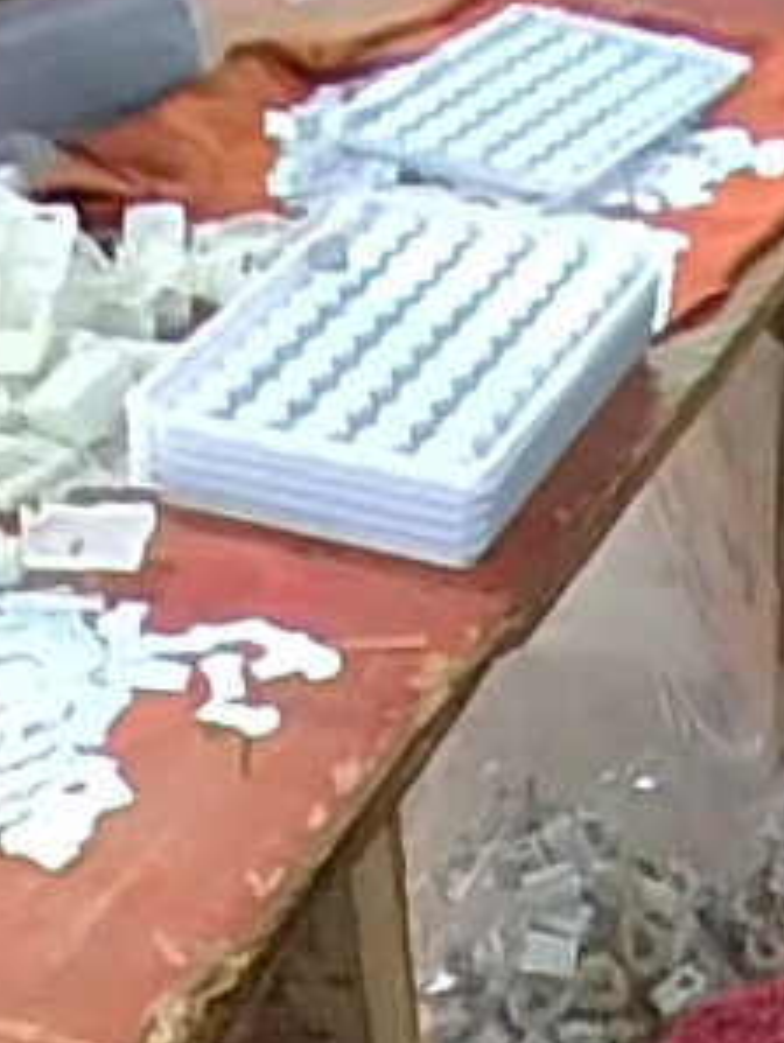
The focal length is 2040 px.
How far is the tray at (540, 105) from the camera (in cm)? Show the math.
Opposite edges: (333, 134), (747, 61)
Physical span ~ 14.3 cm
Span in pixels = sqrt((747 - 333)**2 + (134 - 61)**2) = 420 px
Distance = focal length * physical span / span in pixels = 2040 * 14.3 / 420 = 69.5 cm
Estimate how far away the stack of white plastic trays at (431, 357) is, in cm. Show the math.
Opposite edges: (145, 380), (627, 377)
Physical span ~ 12.6 cm
Span in pixels = sqrt((627 - 145)**2 + (380 - 377)**2) = 482 px
Distance = focal length * physical span / span in pixels = 2040 * 12.6 / 482 = 53.3 cm
